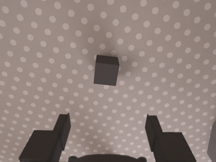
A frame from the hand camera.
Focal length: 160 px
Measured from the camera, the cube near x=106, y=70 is 8.3in away.
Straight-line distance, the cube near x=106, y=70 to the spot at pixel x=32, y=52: 4.4in.
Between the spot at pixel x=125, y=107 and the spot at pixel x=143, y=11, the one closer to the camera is the spot at pixel x=143, y=11.
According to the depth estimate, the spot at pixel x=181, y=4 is 7.9in from the camera.
